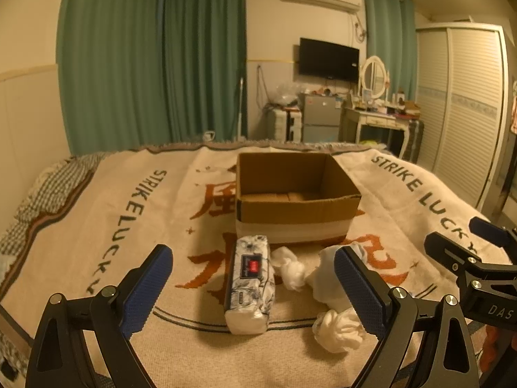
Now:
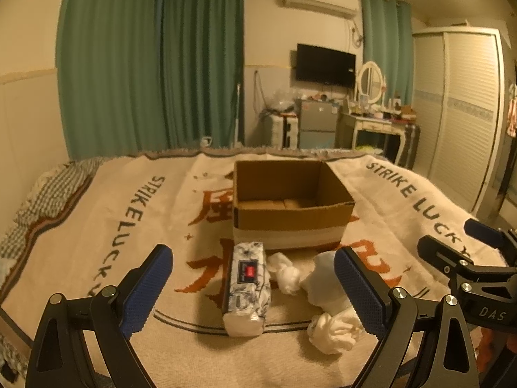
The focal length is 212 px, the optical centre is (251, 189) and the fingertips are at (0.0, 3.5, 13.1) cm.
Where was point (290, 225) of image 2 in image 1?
[295, 218]
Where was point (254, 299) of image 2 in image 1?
[257, 295]
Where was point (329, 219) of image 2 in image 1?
[334, 212]
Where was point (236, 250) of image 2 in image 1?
[239, 244]
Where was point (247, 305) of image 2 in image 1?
[251, 302]
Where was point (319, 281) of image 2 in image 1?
[325, 276]
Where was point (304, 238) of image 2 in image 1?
[309, 231]
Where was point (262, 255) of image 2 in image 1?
[266, 250]
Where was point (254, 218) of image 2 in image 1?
[257, 210]
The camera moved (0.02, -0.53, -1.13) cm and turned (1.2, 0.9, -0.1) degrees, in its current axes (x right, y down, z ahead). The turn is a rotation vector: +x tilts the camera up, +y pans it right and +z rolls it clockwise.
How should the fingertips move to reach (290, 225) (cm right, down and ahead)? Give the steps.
In image 1: (295, 218)
Lens distortion: small
Without the rotation = (295, 218) rotated by (-1.2, -0.9, 0.1) degrees = (292, 223)
Parallax in x = 292 − 290 = 2 px, too small to triangulate
Depth ≈ 34.2 cm
Right of the camera ≈ 6.4 cm
Down from the camera ≈ 6.0 cm
Offset = (right, down, depth) − fingertips = (6.4, 6.0, 34.2) − (0.0, 3.5, 13.1) = (6.4, 2.5, 21.1) cm
Between the fingers? no
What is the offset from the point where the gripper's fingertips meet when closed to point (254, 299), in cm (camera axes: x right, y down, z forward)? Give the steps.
In image 1: (257, 295)
Lens distortion: too large to triangulate
Depth ≈ 21.9 cm
Right of the camera ≈ 0.3 cm
Down from the camera ≈ 12.5 cm
Offset = (right, down, depth) − fingertips = (0.3, 12.5, 21.9) − (0.0, 3.5, 13.1) = (0.3, 9.0, 8.8) cm
Between the fingers? no
